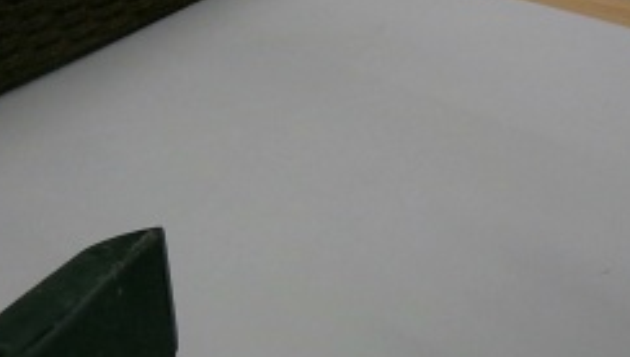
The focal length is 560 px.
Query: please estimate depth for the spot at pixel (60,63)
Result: Around 17.5 inches.
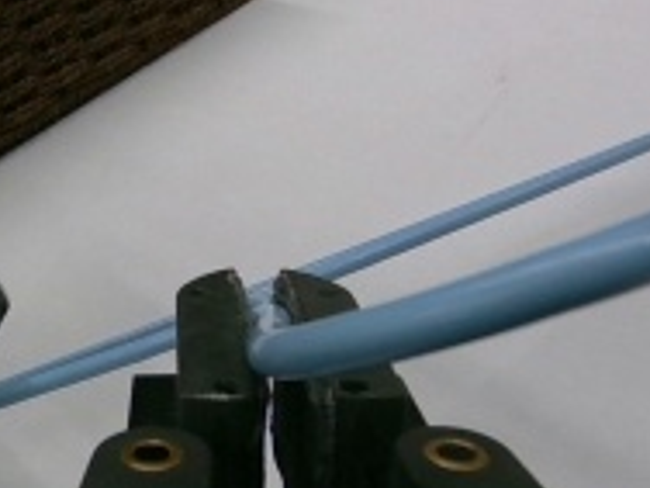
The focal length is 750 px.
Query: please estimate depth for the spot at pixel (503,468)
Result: Around 2.8 inches.
